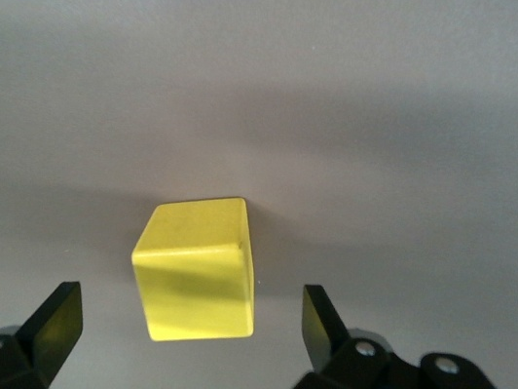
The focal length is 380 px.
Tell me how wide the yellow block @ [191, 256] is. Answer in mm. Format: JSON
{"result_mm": 51}
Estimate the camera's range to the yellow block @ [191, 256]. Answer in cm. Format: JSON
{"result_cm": 15.9}
